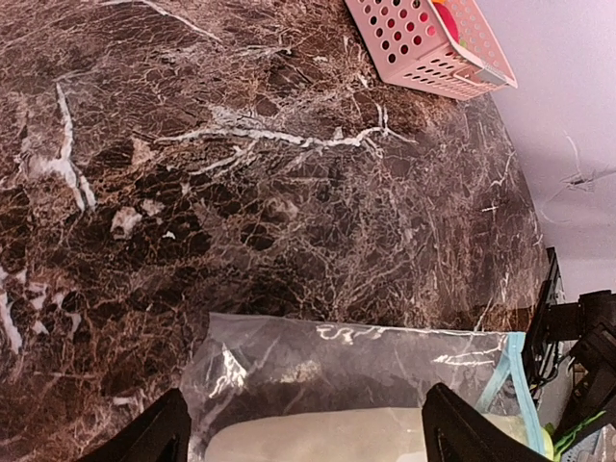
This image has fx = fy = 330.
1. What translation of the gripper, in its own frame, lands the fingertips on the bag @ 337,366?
right 2.0 cm / down 6.5 cm / forward 7.8 cm
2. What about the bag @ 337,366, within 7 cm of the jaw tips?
nope
